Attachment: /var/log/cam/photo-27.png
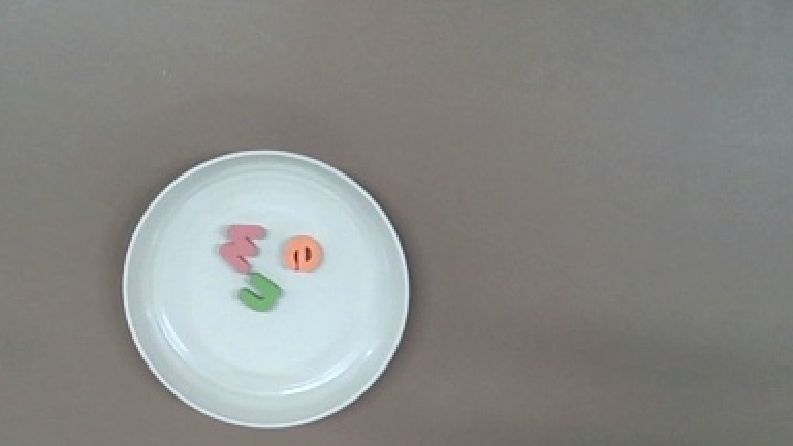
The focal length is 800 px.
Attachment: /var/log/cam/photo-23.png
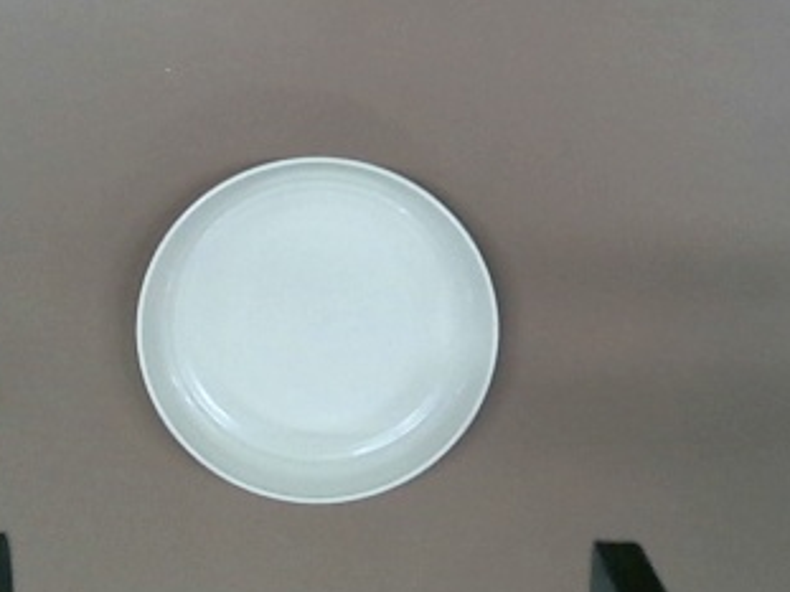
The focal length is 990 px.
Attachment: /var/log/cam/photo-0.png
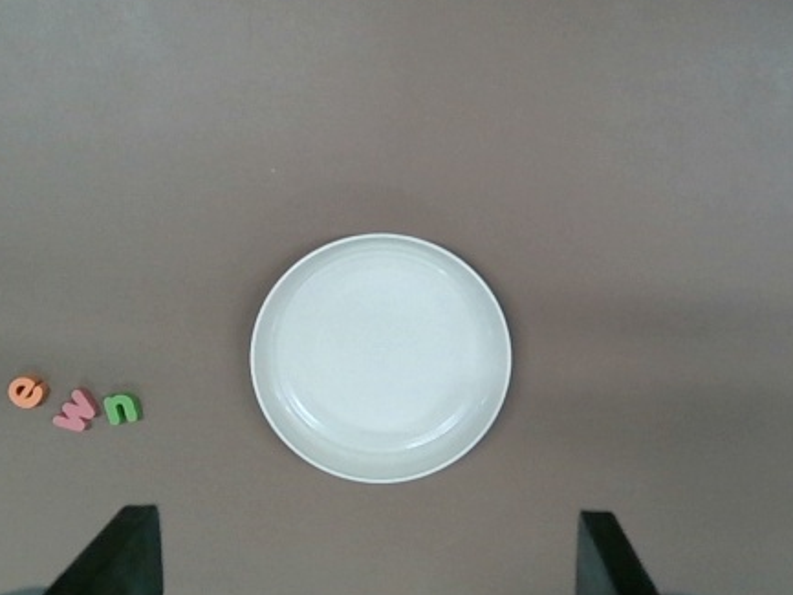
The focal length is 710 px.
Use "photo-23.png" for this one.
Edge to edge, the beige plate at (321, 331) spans 20.1 centimetres.
